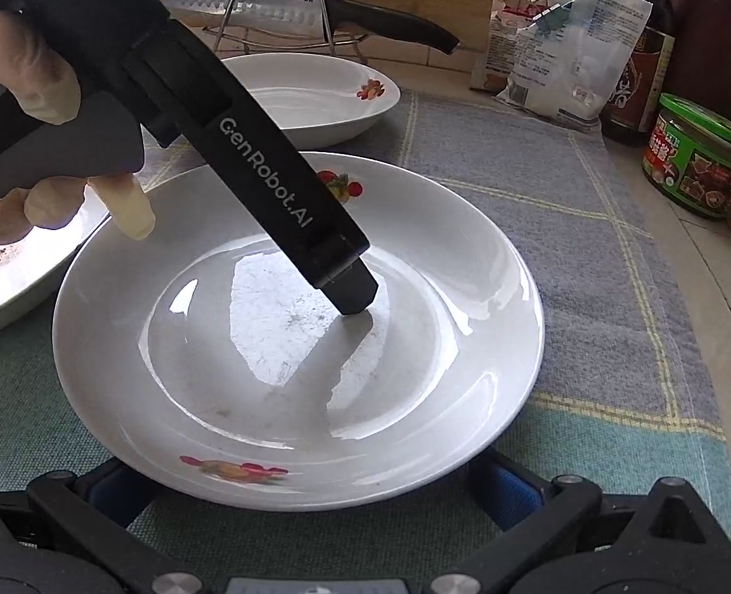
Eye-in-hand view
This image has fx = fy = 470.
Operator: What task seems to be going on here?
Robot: Someone seems to be handling plates on a cloth-covered surface with hand-held grippers.
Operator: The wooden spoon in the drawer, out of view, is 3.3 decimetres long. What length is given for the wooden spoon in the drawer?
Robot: 3.3 decimetres
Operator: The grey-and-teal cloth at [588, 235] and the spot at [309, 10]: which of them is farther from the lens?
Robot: the spot at [309, 10]
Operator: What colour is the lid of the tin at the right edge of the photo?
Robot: The tin's lid is green.
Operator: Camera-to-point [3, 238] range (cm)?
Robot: 12.2 centimetres
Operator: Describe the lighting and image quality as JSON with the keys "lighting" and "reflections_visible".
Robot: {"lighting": "bright enough to see clearly", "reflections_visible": true}
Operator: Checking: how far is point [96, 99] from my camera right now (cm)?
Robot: 12.4 centimetres
